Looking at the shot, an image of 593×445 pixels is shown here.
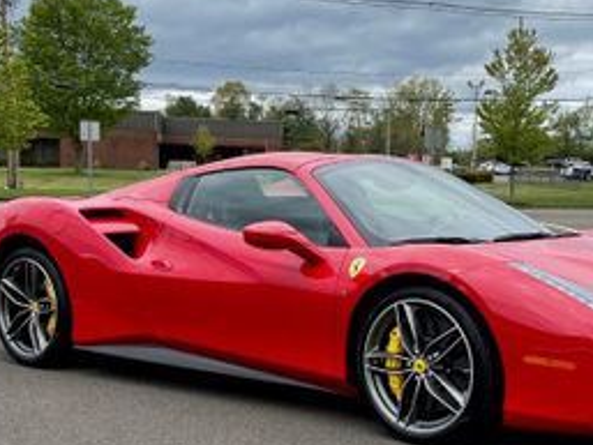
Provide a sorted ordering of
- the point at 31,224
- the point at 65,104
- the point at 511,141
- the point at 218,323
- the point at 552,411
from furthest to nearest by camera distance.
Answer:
1. the point at 65,104
2. the point at 511,141
3. the point at 31,224
4. the point at 218,323
5. the point at 552,411

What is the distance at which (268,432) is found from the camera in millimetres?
4726

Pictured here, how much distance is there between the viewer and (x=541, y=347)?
4.10 meters

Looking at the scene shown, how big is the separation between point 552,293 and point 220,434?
5.22 ft

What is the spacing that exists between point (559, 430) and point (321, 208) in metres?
1.62

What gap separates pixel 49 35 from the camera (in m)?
62.5

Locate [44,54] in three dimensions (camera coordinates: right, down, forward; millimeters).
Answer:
(-13921, -9290, 62254)

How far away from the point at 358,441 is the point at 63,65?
198 ft

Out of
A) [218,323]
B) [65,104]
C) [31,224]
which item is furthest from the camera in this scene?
[65,104]

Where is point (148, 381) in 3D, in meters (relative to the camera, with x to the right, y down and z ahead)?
(-0.80, 0.87, 5.86)

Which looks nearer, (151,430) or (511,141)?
(151,430)

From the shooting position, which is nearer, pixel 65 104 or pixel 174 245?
pixel 174 245

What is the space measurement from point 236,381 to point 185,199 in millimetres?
1016

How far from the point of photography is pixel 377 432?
4667 millimetres

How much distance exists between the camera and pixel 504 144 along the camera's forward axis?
1476 inches

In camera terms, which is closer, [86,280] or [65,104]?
[86,280]

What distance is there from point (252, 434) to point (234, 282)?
803 millimetres

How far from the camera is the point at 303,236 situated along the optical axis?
501cm

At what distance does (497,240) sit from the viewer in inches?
197

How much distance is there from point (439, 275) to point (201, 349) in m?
1.47

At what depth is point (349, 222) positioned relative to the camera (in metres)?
4.97

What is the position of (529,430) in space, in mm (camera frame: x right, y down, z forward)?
(961, 857, 4287)

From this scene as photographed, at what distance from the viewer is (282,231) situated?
16.0ft
